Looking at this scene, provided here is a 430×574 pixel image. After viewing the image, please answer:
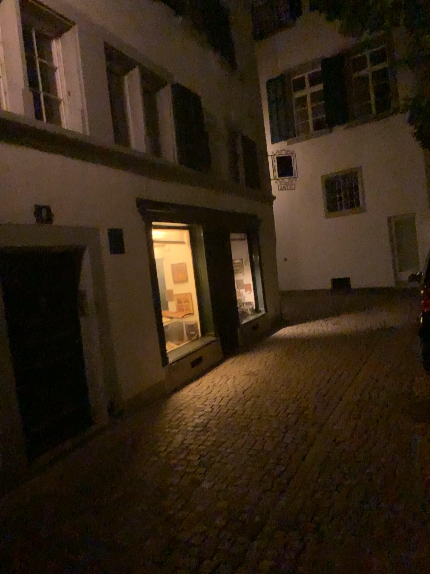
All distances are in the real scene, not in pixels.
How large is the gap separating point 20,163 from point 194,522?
3.12 metres

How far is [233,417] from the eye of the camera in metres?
4.83

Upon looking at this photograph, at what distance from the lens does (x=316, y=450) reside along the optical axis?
12.7 feet

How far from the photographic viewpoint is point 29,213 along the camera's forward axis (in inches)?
162

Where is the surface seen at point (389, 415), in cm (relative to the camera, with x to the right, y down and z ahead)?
(164, 125, 445)

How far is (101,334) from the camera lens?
16.4ft

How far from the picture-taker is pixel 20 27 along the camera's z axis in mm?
4410

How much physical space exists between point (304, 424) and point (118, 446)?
174 cm

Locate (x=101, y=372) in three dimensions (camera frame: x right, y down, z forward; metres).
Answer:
(-1.19, 0.96, 4.99)

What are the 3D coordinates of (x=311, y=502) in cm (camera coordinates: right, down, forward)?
(64, 145, 311)

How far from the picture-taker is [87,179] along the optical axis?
16.1 ft

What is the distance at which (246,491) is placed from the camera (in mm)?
3359

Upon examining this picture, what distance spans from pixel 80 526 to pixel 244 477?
120cm

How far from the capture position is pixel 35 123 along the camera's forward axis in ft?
13.9

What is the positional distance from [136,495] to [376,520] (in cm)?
164

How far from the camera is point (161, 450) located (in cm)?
418
